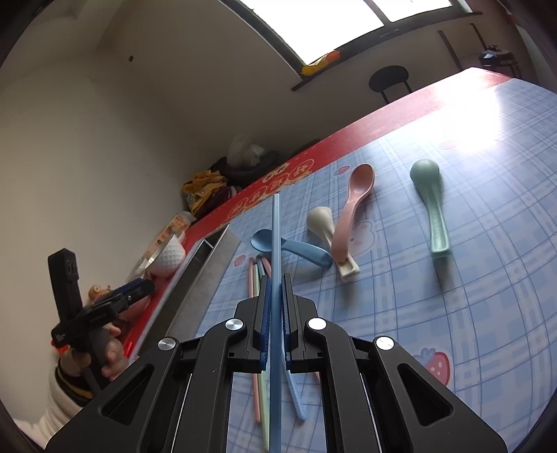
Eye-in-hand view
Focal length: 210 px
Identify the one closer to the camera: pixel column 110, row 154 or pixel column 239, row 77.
pixel column 110, row 154

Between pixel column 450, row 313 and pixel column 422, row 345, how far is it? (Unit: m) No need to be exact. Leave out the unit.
0.03

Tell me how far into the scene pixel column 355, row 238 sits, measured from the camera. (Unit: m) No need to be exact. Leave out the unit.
0.20

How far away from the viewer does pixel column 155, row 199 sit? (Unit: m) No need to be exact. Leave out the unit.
1.01

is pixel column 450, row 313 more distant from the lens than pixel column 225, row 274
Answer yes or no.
no

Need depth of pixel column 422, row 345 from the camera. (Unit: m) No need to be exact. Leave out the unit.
0.09

